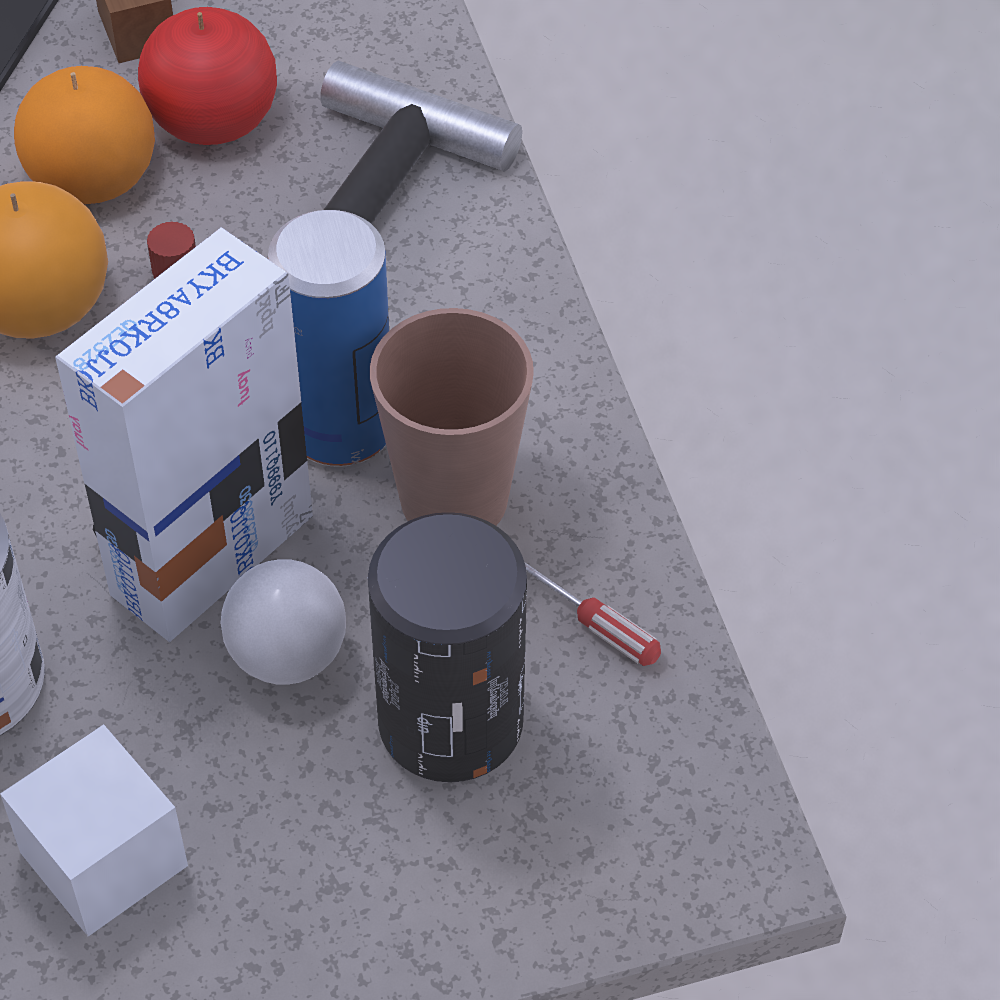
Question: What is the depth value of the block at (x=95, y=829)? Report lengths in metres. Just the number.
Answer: 0.982

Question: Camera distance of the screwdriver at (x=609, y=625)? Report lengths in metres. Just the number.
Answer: 1.090

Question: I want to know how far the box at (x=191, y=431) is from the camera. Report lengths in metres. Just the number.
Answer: 1.009

